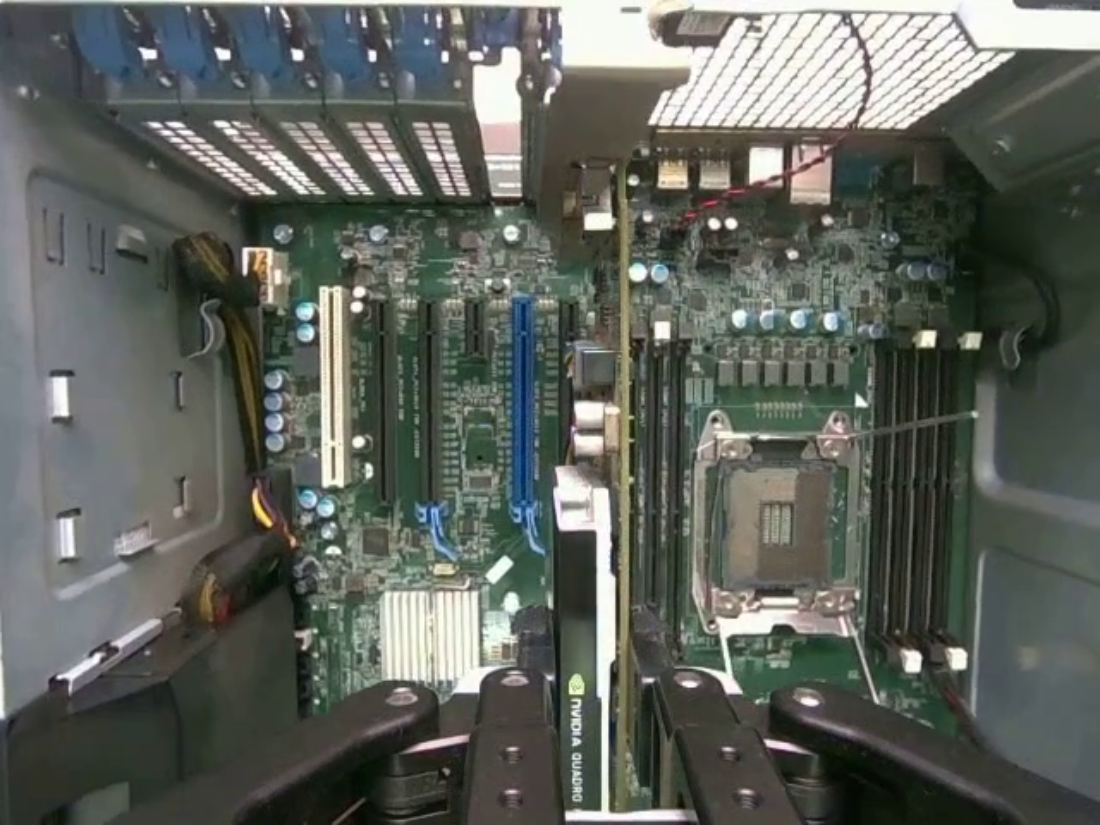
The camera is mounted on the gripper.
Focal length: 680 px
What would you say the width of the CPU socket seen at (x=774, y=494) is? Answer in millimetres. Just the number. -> 77
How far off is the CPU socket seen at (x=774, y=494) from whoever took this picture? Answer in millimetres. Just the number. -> 308
